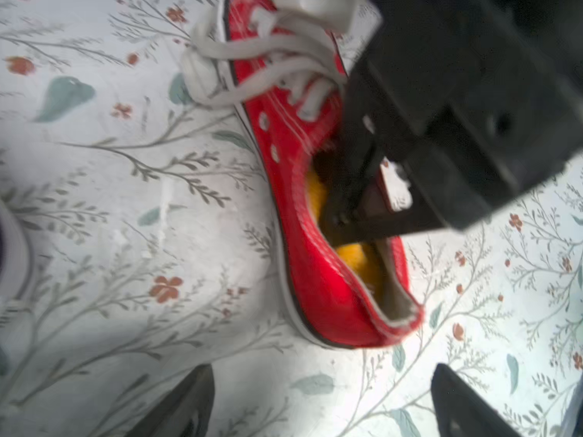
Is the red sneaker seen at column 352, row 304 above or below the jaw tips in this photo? Above.
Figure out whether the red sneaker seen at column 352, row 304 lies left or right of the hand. Right.
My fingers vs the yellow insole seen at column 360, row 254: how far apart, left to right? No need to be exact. 2 centimeters right.
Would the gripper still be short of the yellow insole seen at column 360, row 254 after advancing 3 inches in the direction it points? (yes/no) No.
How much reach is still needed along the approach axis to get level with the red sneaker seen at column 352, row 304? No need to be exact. About 2 centimeters.
